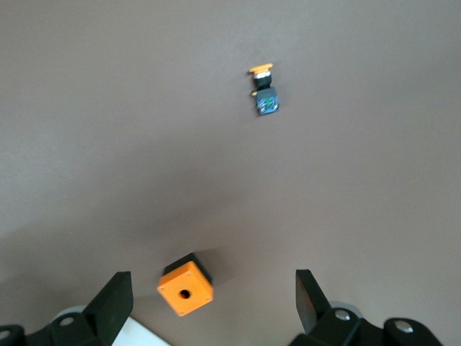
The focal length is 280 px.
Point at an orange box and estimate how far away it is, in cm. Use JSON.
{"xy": [184, 285], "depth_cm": 50.9}
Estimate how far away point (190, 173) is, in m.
0.516
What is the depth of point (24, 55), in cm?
44.8
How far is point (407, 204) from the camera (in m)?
0.554
